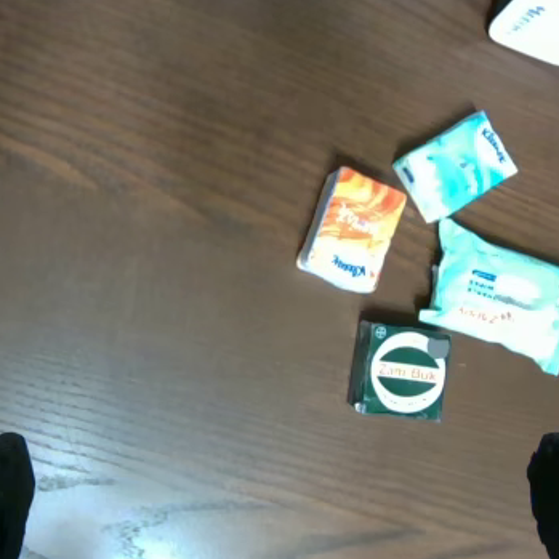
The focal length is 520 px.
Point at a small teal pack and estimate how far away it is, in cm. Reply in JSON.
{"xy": [458, 165], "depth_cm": 36.8}
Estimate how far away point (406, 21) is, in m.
0.394
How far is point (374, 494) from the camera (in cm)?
37.9
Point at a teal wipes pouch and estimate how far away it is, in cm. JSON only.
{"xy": [505, 295], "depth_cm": 36.9}
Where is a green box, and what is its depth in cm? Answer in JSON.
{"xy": [402, 353], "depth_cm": 35.9}
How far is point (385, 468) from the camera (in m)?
0.382
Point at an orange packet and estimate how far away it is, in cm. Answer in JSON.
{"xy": [359, 212], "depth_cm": 35.1}
